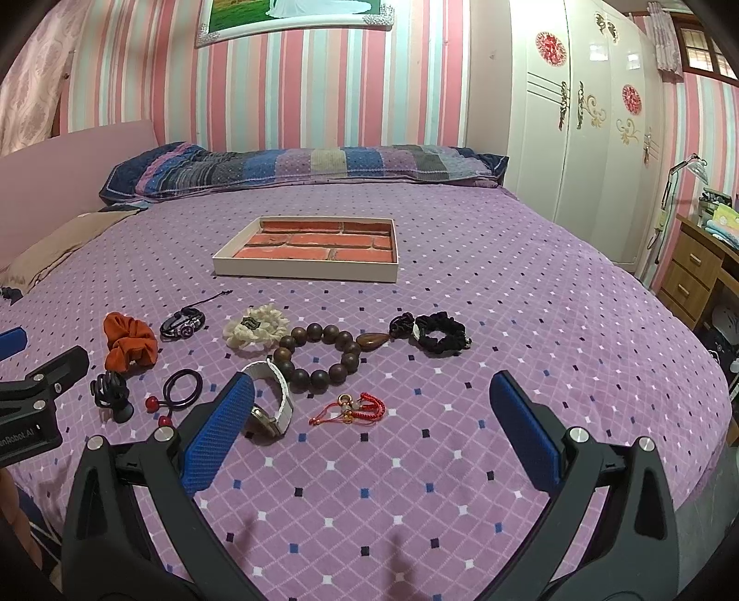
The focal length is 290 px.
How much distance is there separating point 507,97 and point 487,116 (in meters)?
0.266

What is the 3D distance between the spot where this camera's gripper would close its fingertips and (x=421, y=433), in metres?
0.139

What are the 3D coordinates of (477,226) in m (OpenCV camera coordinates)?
(0.300, -0.188, 0.733)

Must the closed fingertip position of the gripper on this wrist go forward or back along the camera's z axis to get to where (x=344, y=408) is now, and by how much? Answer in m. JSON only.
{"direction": "forward", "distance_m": 0.120}

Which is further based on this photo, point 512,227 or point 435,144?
point 435,144

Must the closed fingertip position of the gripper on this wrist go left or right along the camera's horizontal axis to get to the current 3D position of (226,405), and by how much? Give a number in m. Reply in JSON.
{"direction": "left", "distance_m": 0.051}

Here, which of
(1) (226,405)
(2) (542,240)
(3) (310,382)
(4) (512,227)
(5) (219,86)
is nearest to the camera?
(1) (226,405)

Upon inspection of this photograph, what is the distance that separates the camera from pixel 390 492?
18.6 cm

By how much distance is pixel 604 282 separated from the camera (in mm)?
491

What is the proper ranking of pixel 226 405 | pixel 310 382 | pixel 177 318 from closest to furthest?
pixel 226 405 → pixel 310 382 → pixel 177 318

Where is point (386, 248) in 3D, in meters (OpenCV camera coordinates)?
(0.037, -0.096, 0.590)

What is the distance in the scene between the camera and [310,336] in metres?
0.331

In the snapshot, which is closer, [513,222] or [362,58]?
[513,222]

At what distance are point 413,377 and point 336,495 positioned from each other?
0.146 metres

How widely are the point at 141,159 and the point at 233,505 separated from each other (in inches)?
75.75

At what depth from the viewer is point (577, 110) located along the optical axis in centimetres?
102.9

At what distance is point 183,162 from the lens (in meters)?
1.299

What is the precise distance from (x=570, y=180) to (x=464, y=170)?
0.695 meters

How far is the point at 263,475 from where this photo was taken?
19.1 cm

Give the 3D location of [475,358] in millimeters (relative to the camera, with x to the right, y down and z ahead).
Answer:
(123, 73, 309)

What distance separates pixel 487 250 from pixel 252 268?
0.487m

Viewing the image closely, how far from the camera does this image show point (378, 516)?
170 mm

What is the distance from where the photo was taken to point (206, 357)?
29.4cm

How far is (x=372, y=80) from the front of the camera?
4.844 ft

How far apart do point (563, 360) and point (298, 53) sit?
207.5cm

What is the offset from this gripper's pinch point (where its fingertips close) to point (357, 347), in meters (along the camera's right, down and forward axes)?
(-0.014, 0.021, 0.181)

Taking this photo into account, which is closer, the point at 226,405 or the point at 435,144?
the point at 226,405
